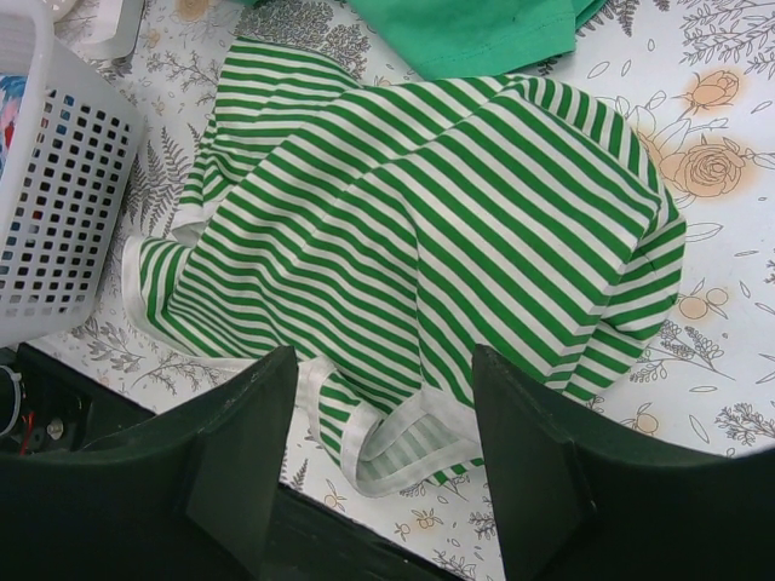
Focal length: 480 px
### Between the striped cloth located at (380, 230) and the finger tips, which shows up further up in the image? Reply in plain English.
The striped cloth located at (380, 230) is further up in the image.

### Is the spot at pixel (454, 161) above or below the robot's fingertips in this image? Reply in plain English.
The spot at pixel (454, 161) appears above the robot's fingertips in the image.

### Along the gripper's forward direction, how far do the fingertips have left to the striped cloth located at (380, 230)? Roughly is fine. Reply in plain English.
The striped cloth located at (380, 230) is 9 cm ahead.

